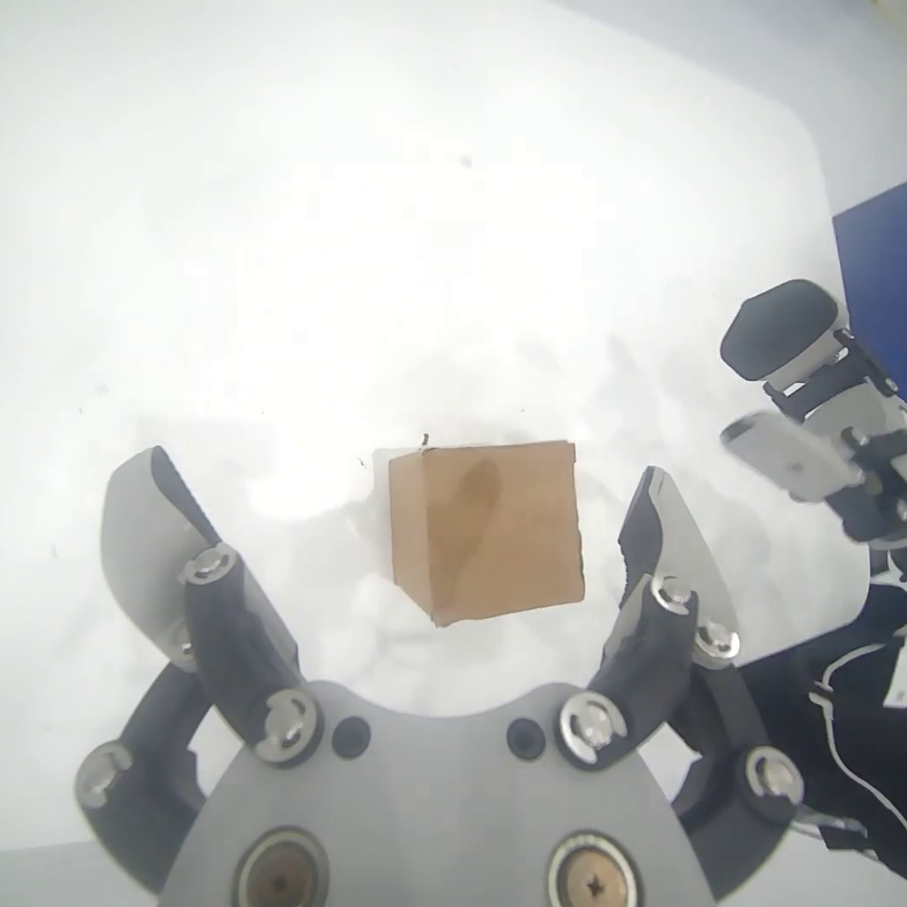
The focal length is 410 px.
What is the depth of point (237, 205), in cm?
24.4
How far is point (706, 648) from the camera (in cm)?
7.6
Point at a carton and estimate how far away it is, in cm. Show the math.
Position in the image: (485, 533)
Edge pixels: (479, 446), (491, 618)
Apparent span = √((491 - 479)² + (618 - 446)²) = 172 px
True span ≈ 8.0 cm
Distance = focal length × true span / apparent span = 410 × 8.0 / 172 = 19.1 cm
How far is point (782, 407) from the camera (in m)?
0.224
